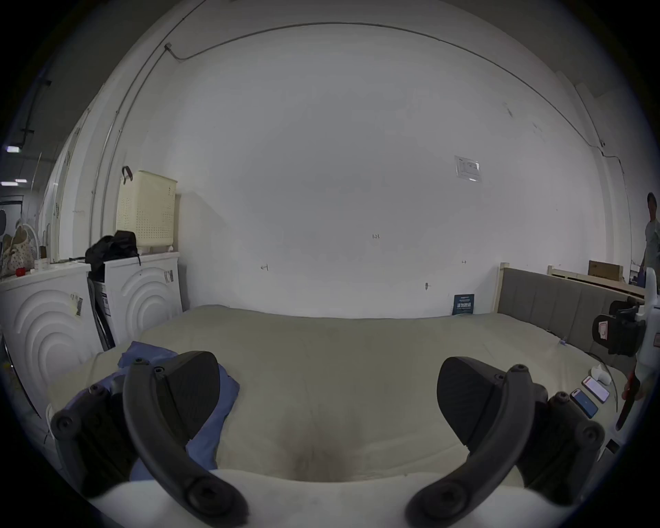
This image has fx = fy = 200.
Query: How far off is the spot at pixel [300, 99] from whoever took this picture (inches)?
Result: About 38.8 inches.
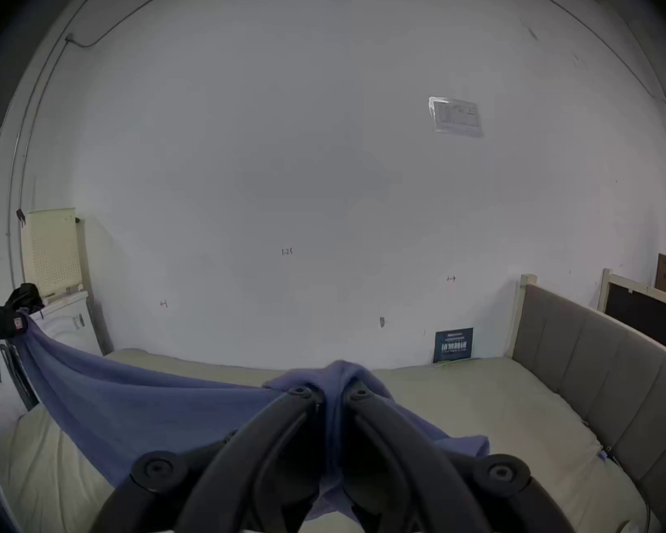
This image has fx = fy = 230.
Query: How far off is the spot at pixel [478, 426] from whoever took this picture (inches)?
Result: About 17.7 inches.
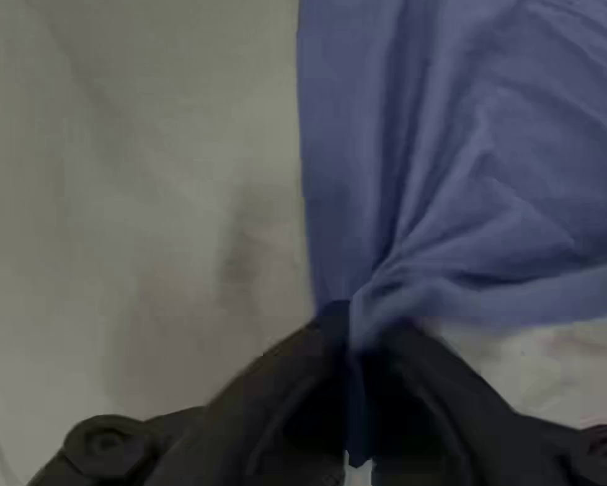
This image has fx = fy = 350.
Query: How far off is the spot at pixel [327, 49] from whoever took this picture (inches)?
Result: About 7.0 inches.
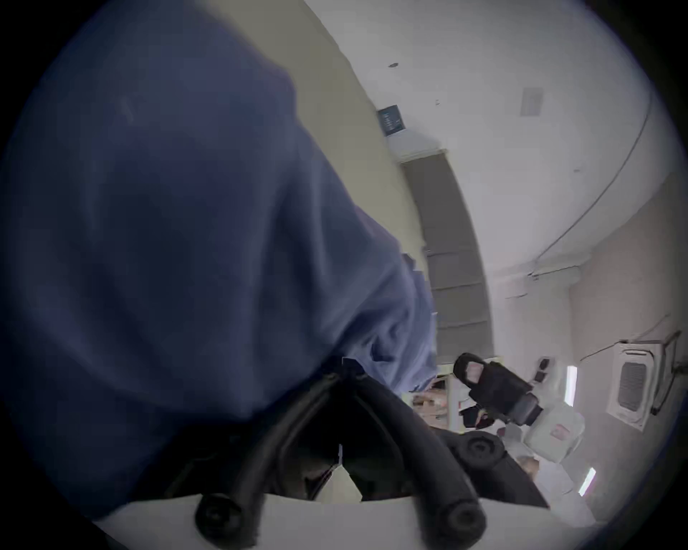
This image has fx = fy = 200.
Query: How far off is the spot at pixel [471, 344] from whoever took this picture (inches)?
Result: About 27.7 inches.
